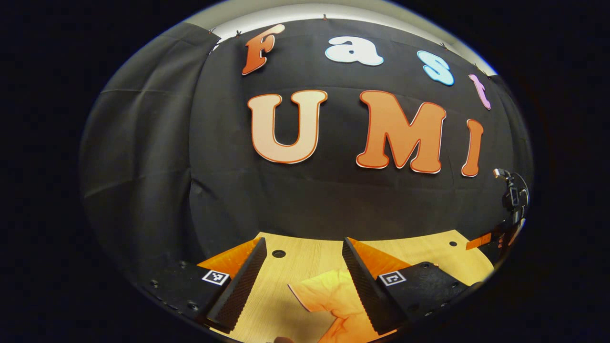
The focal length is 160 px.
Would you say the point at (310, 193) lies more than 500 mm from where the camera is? yep
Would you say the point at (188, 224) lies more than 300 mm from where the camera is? yep
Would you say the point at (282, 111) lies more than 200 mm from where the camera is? yep
